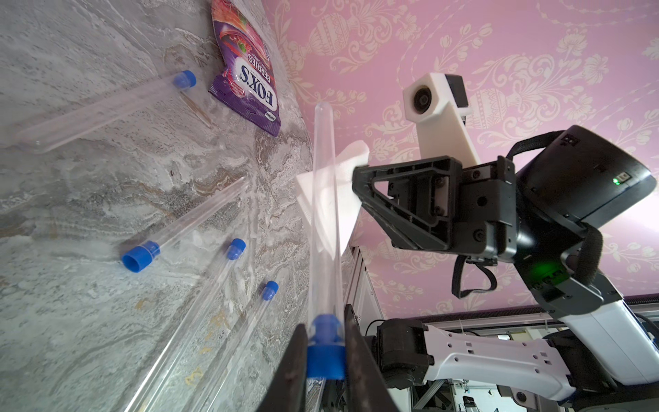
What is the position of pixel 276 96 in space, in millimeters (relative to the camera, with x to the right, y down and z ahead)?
(-85, -166, 388)

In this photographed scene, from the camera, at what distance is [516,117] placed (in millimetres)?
516

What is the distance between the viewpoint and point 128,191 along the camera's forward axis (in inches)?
7.14

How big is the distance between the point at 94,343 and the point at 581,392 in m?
0.547

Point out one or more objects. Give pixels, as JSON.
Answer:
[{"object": "held test tube", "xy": [323, 214]}]

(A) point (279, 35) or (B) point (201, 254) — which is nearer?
(B) point (201, 254)

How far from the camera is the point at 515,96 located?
50.4cm

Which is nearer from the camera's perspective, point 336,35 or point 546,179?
point 546,179

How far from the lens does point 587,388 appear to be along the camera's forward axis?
12.22 inches

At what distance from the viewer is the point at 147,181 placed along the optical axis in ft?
0.645

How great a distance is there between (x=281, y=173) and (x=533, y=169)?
1.073 ft

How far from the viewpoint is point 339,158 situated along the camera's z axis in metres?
0.157

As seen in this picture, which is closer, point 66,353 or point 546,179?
point 66,353

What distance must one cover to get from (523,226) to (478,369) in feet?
0.842

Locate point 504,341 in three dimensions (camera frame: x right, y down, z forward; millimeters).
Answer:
(283, 208, 369)

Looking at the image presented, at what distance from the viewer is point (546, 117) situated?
0.503 m

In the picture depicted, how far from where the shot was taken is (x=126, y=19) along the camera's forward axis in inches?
8.40

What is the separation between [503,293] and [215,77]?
0.831 meters
